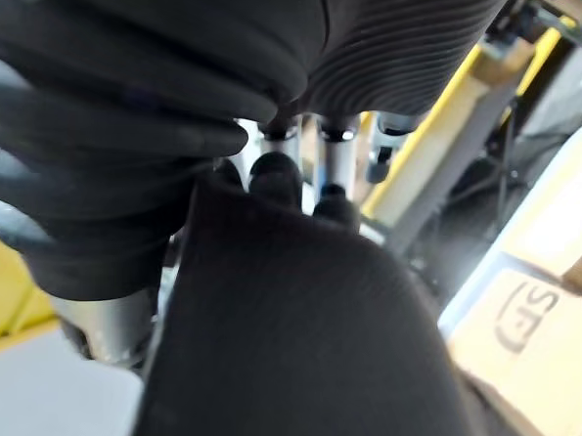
Operator: How far is the spot at 397,93 from where the picture was taken? Reply in plain English.
Robot: The spot at 397,93 lies at roughly 9 centimeters from the camera.
Operator: Report the depth value at the spot at 253,200. Reply in plain English.
Robot: The spot at 253,200 has a depth from the camera of 7 centimeters.
Operator: Which one's nearer, the spot at 176,234 or the spot at 1,138? Reply in plain English.
Robot: Looking at the spot at 176,234 and the spot at 1,138, the camera sits closer to the spot at 1,138.
Operator: Tell me the distance between the spot at 1,138 and the spot at 81,258. Reply in plain English.
Robot: The distance from the spot at 1,138 to the spot at 81,258 is 3 centimeters.
Operator: Estimate the camera's range to the spot at 155,180. Reply in plain English.
Robot: The spot at 155,180 has a depth from the camera of 6 centimeters.
Operator: how far is the spot at 176,234 from the spot at 31,220 in real life
Reply in plain English.
Robot: Going straight from the spot at 31,220 to the spot at 176,234 covers 3 centimeters.
Operator: The spot at 31,220 is how far from the camera? Reply in plain English.
Robot: The range from the camera to the spot at 31,220 is 6 centimeters.
